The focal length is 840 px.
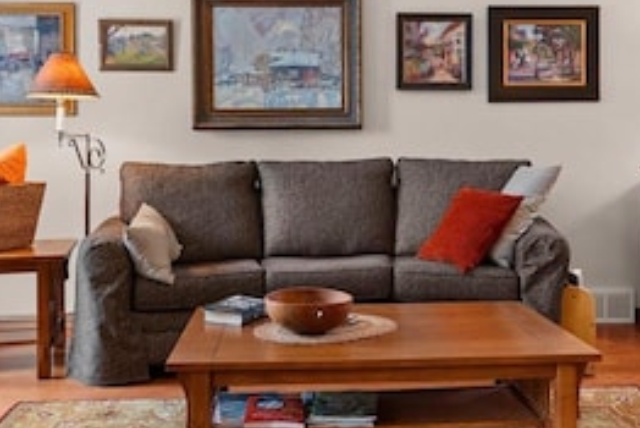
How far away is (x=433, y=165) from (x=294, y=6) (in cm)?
117

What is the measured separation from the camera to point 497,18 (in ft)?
15.0

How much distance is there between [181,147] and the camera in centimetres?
461

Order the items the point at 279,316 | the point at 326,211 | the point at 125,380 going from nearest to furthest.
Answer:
the point at 279,316 → the point at 125,380 → the point at 326,211

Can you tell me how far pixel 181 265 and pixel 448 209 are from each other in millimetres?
1294

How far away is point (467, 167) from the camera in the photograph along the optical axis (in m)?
4.26

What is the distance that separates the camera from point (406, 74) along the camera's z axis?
15.1ft

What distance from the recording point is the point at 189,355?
2.38 meters

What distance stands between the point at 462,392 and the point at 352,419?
49 centimetres

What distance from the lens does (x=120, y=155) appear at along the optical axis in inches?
181

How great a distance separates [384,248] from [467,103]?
104cm

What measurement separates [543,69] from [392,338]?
2.56m

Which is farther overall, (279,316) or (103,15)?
(103,15)

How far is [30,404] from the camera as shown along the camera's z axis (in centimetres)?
330

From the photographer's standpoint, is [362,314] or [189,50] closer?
[362,314]

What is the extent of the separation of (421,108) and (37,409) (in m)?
2.51

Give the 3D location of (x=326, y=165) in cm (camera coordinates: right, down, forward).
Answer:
(3, -26, 430)

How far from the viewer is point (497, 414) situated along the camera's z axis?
8.44ft

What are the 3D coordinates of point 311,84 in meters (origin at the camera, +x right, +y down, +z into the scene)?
(-0.05, -0.72, 4.59)

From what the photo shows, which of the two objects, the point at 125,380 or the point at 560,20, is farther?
the point at 560,20

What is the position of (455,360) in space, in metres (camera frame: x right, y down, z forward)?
(0.37, 0.40, 2.36)

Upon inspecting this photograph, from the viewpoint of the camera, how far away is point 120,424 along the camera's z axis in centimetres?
305

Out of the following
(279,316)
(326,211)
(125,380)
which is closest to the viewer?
(279,316)
